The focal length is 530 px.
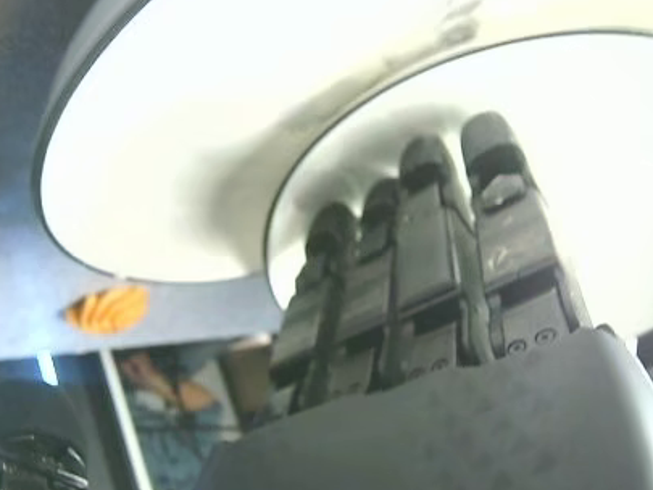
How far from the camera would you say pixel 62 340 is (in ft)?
1.043

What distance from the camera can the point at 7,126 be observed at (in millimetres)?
141

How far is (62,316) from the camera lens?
28.2cm

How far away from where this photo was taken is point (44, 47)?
12.4 centimetres

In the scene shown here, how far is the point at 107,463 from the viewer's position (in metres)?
0.545

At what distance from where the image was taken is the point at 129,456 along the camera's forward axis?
562 mm
